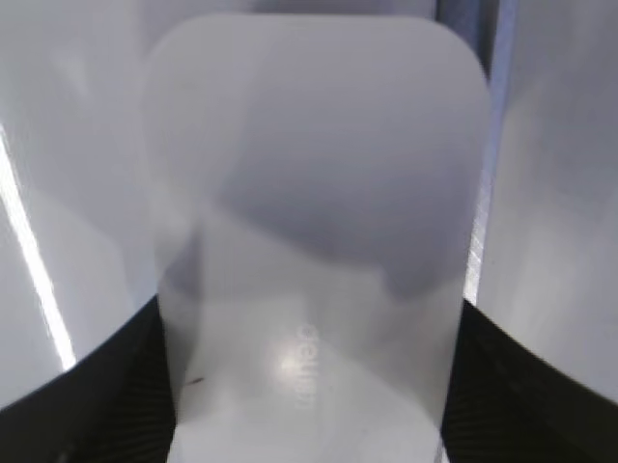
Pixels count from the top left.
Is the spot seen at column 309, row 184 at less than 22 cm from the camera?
Yes
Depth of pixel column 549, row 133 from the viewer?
About 13.1 cm.
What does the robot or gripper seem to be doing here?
It seems to be holding or closing in on a pale, rounded object, though the exact task isn't clear.
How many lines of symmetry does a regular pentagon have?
Five lines
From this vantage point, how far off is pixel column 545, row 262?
It's 14.9 cm away.
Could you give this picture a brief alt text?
Blurry close-up of a pale, rounded object between dark gripper fingers
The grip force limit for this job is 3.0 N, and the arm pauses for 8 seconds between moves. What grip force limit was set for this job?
The grip force limit is 3.0 N.
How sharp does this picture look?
It is quite blurry, with soft edges and little fine detail.
